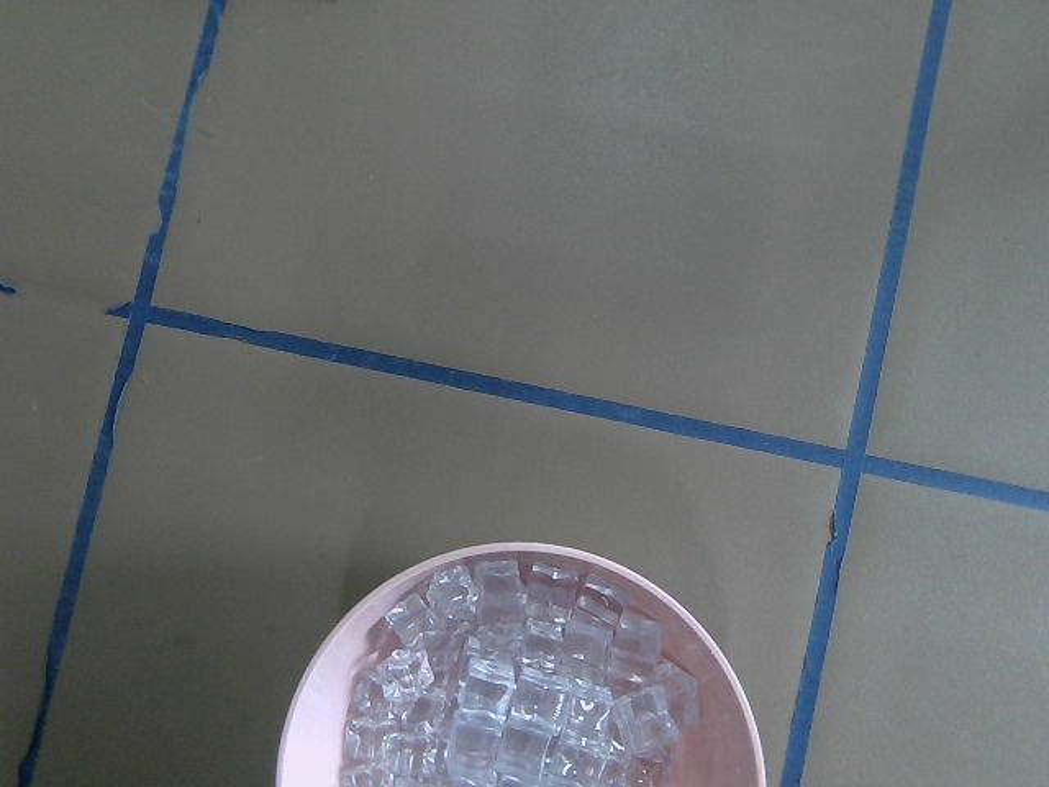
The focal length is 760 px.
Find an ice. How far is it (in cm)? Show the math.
Pixel: (526, 741)
Edges: (501, 744), (545, 759)
Size in the image = √((545 − 501)² + (759 − 744)²) = 46 px
Real size ≈ 2.1 cm
Depth = focal length × real size / size in the image = 760 × 2.1 / 46 = 34.7 cm
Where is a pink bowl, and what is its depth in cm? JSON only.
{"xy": [718, 753], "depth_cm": 34.1}
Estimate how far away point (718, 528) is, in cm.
41.0
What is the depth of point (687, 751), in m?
0.364
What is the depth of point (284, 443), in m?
0.422
